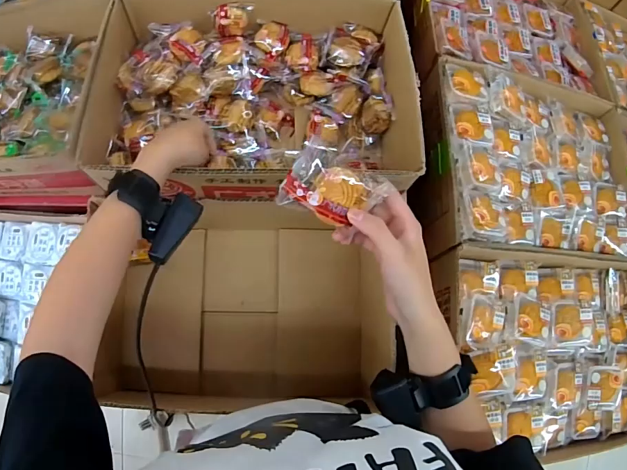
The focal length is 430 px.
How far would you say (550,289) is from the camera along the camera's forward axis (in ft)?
1.862

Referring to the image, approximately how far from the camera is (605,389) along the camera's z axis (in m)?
0.495

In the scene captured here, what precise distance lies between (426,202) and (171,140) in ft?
1.289

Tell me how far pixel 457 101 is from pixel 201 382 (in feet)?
1.866

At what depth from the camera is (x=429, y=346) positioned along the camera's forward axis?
1.178ft

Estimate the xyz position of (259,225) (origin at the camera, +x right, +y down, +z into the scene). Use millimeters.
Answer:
(-83, -15, 653)

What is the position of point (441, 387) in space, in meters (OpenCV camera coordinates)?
(0.119, 0.136, 0.359)

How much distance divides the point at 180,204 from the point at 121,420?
109.2 centimetres

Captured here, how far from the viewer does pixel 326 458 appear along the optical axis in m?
0.252

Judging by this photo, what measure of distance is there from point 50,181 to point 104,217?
0.790 ft

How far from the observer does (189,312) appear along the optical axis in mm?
627

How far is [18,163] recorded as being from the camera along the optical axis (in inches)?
16.89

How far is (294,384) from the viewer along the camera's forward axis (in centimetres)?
63.0

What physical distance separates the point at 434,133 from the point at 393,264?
34.9 cm

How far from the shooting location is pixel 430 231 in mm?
613

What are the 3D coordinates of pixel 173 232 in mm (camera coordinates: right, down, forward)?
(-133, -4, 391)

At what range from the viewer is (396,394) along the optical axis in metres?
0.360

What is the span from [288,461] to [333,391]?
1.315 feet
